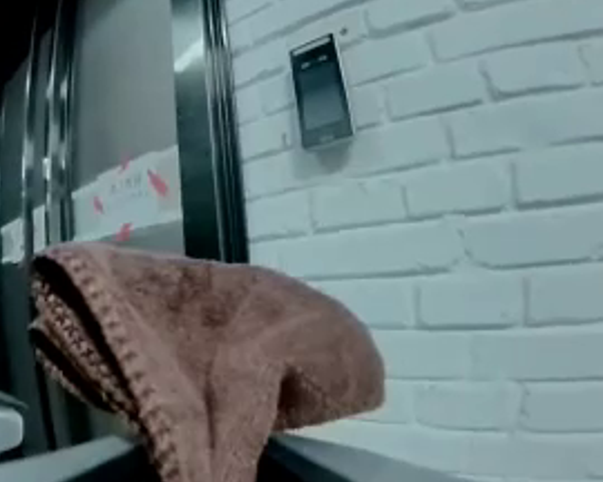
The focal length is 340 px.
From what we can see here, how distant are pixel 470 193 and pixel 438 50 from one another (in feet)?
0.609

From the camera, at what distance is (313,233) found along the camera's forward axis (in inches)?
18.66

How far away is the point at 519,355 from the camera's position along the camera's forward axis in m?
0.366

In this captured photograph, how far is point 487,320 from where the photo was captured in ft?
1.258

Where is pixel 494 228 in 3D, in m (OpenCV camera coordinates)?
(0.224, -0.015, 0.384)

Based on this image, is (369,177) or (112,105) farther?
(112,105)

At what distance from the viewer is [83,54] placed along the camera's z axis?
1078 mm

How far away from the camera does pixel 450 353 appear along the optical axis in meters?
0.399

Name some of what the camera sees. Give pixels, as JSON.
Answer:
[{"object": "cloth", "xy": [204, 358]}]

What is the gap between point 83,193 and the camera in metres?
1.027

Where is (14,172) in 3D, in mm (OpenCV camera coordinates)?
(-1463, -384, 1337)

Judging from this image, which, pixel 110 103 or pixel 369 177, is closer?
pixel 369 177

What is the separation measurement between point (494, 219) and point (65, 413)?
4.790 feet

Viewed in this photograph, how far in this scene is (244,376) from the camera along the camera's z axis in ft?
0.296

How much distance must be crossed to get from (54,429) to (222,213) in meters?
1.349

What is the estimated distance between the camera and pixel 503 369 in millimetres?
373

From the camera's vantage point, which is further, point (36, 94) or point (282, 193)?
point (36, 94)

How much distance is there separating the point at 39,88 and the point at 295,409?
5.537 feet
